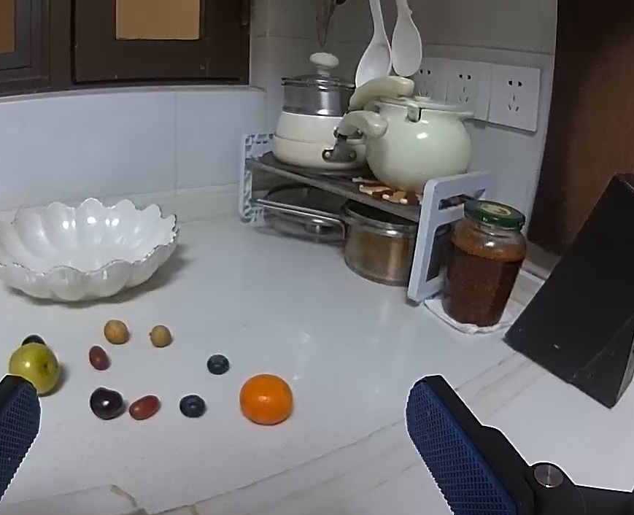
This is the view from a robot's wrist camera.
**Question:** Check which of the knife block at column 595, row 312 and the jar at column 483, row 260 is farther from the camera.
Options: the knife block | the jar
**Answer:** the jar

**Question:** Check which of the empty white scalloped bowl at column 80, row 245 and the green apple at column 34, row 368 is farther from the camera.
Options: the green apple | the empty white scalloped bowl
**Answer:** the empty white scalloped bowl

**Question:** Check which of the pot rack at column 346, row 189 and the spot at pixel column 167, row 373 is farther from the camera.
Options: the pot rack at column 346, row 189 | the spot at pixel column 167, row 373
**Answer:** the pot rack at column 346, row 189

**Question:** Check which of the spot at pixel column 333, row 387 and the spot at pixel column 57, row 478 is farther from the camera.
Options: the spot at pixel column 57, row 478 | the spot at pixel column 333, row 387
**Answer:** the spot at pixel column 333, row 387

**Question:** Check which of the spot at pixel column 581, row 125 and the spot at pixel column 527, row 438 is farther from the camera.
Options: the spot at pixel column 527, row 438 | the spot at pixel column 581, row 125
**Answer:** the spot at pixel column 581, row 125

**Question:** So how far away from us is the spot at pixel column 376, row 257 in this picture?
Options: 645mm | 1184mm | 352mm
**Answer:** 645mm

